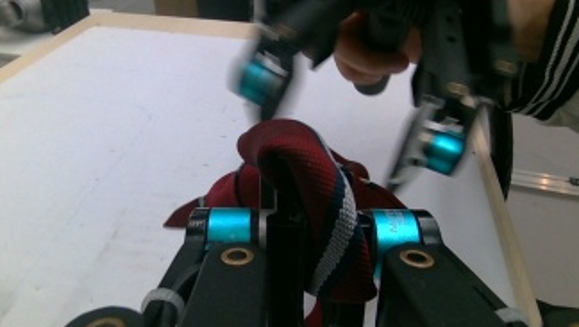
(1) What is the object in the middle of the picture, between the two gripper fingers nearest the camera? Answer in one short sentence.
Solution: It is a folded piece of dark red fabric that looks like a necktie.
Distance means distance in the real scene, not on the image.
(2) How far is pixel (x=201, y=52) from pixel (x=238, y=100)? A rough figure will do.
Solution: approximately 13 centimeters
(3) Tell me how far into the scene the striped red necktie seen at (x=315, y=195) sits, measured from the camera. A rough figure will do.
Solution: approximately 8 centimeters
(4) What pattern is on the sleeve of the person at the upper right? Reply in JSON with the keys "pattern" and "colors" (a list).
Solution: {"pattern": "stripes", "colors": ["black", "white"]}
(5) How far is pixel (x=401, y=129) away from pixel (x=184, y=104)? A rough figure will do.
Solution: approximately 22 centimeters
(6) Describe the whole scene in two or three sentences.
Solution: A black gripper with shiny blue parts is at a bunched piece of dark red cloth above a white work surface with a light wooden edge. A second, similar gripper, blurred by motion, reaches in from the top. A person's hand is visible behind it, holding something black.
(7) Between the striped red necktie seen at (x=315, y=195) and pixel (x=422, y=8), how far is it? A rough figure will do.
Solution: approximately 14 centimeters
